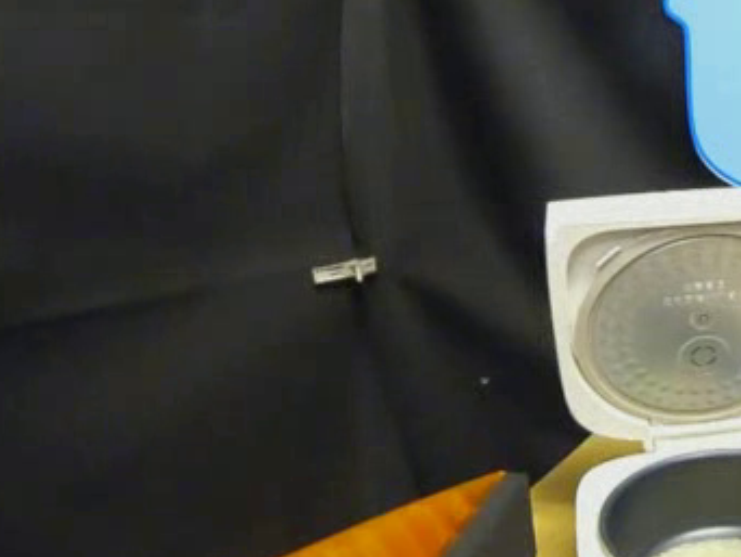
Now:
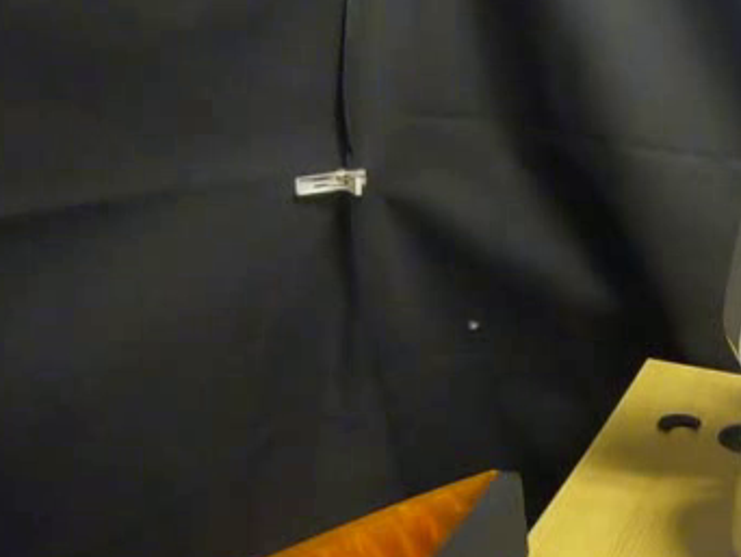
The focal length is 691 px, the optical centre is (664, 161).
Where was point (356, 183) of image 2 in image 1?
[363, 270]
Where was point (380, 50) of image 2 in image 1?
[373, 157]
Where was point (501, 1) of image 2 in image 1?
[463, 107]
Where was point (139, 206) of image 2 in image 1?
[184, 299]
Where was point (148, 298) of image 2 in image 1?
[198, 366]
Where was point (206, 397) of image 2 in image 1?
[253, 441]
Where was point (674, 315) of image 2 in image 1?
hidden
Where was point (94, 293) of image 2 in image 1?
[154, 364]
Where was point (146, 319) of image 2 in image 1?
[198, 382]
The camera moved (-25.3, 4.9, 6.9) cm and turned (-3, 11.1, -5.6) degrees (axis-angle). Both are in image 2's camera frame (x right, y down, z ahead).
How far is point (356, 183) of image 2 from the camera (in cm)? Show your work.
Same point in image 1: (363, 270)
Lens distortion: too large to triangulate
Depth ≈ 79.0 cm
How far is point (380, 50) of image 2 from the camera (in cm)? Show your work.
Same point in image 1: (373, 157)
Lens distortion: too large to triangulate
Depth ≈ 79.0 cm
